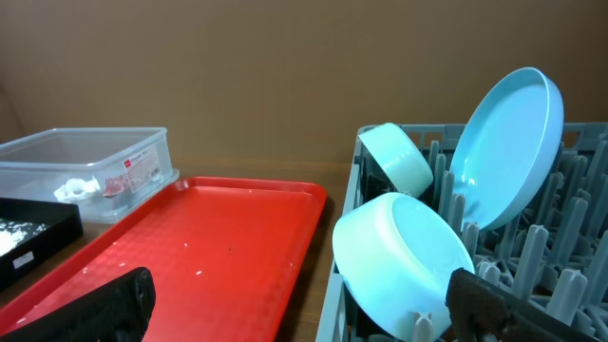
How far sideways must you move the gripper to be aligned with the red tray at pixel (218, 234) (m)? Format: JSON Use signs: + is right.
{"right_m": -0.120}
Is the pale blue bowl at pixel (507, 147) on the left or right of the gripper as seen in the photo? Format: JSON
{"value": "right"}
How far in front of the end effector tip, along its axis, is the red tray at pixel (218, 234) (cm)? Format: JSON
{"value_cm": 29.3}
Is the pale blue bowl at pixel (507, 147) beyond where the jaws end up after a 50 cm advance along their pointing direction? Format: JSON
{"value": false}
